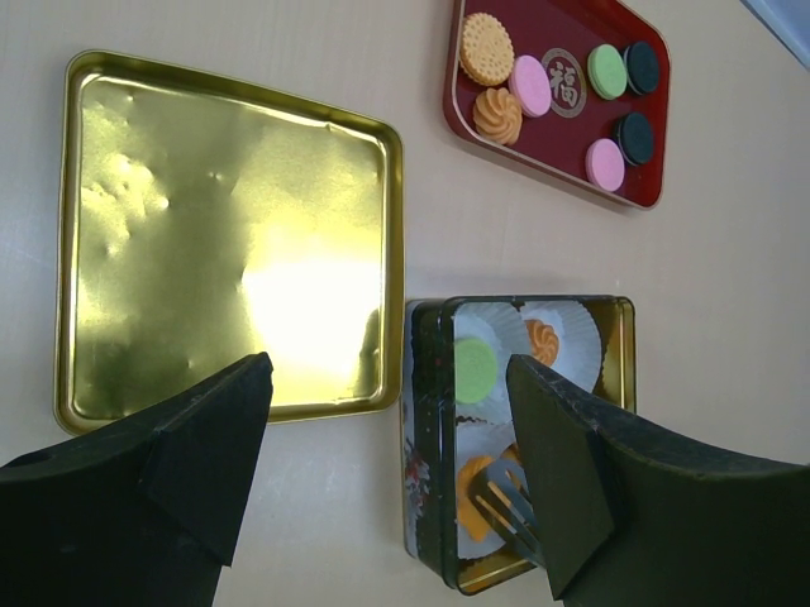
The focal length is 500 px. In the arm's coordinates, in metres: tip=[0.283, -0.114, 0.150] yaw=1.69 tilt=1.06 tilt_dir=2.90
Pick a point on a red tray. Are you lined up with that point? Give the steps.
Red tray: pixel (552, 30)
Spot straight below the gripper: (260, 356)
Offset right in the picture ≈ 0.220 m
Offset up in the picture ≈ 0.250 m
Picture right, in the arm's axes = (cos(yaw), sin(yaw)) = (cos(1.69), sin(1.69)) = (-0.119, 0.993)
Picture up, in the arm's axes = (-sin(yaw), cos(yaw)) = (-0.993, -0.119)
Move = offset right × picture right + offset up × picture up = 0.220 × (-0.119, 0.993) + 0.250 × (-0.993, -0.119) = (-0.274, 0.189) m
New position = tip + move = (0.283, -0.114) + (-0.274, 0.189) = (0.009, 0.075) m
Length of the move = √((-0.274)² + 0.189²) = 0.333 m
Lined up (within 0.02 m)? 0.333 ≥ 0.02, so no
